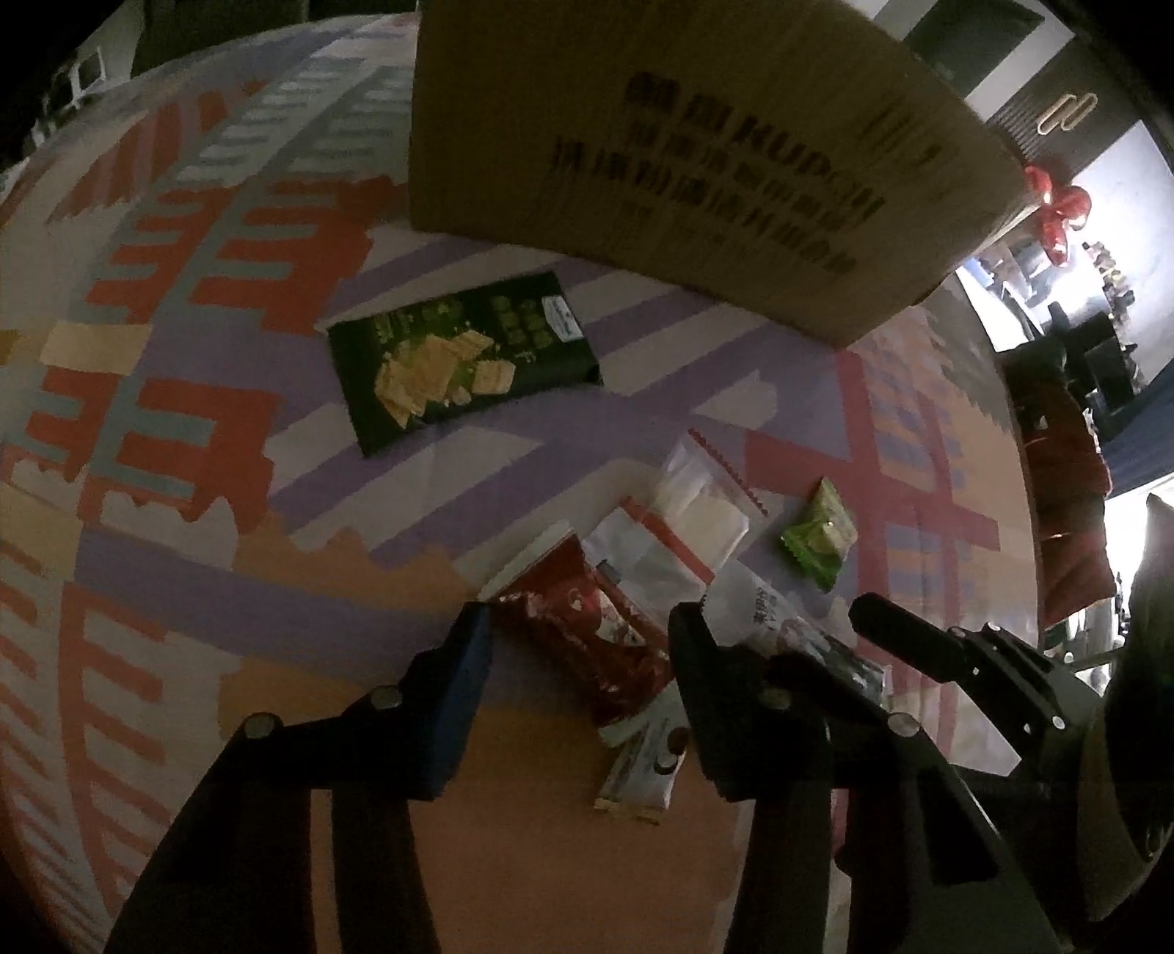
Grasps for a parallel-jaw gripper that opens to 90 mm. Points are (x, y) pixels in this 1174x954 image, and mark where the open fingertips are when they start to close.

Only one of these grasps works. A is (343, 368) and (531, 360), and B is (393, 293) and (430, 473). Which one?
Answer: B

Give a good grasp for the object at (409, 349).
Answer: [[412, 294], [470, 445]]

